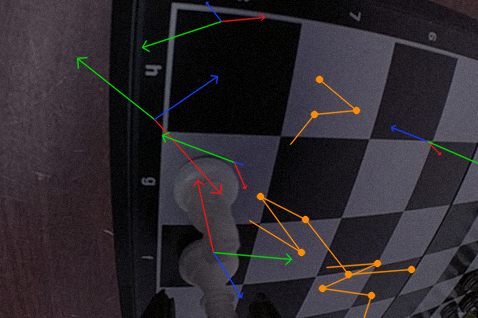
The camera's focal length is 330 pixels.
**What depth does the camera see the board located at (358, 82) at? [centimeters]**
8.8 centimetres or so.

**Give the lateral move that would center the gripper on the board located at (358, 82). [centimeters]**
4.2 centimetres right to line up with the board located at (358, 82).

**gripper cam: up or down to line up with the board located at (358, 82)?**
The gripper should go up.

